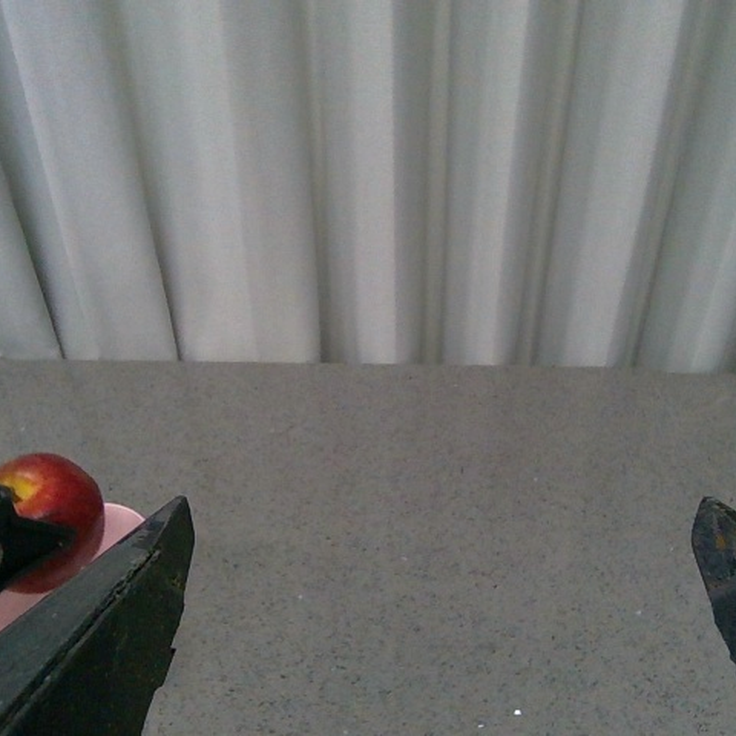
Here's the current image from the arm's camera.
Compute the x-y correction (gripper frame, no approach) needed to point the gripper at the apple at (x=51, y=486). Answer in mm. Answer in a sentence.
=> You'd move 207mm left and 171mm down.
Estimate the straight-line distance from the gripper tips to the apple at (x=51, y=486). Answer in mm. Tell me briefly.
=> My estimate: 338mm.
